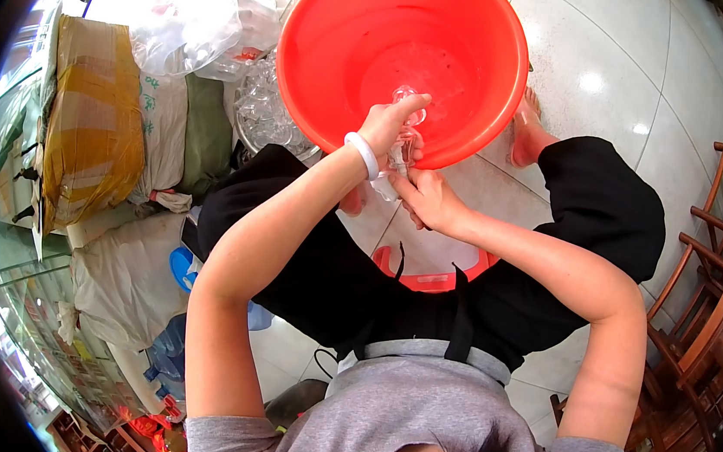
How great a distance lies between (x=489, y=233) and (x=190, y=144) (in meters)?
0.75

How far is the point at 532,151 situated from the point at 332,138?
0.40m

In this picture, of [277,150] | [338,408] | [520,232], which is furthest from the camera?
[277,150]

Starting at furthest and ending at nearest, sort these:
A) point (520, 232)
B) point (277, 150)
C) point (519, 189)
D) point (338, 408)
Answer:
point (519, 189) > point (277, 150) > point (520, 232) > point (338, 408)

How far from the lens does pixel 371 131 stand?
27.5cm

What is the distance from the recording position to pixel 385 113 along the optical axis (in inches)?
10.88

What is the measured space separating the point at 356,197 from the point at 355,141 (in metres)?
0.37

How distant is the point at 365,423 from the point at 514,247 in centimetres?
22.5

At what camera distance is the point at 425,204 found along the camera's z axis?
11.51 inches

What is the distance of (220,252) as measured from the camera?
23.9cm

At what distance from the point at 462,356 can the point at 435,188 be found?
21.8 centimetres

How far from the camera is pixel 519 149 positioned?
497 mm

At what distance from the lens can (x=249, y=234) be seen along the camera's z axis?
0.24 meters

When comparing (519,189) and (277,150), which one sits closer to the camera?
(277,150)

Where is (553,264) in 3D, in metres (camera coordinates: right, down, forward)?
(0.189, 0.040, 0.211)

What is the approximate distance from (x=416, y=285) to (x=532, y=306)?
25.7 centimetres

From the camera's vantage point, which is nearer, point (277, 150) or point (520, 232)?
point (520, 232)

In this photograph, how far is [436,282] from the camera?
0.53m

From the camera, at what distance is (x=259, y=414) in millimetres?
189

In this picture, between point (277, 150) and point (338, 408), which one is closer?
point (338, 408)

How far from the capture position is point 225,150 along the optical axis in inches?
28.15

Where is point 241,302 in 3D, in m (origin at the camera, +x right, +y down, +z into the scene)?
(-0.125, 0.079, 0.247)

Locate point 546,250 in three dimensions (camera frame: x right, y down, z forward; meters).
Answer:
(0.185, 0.026, 0.219)
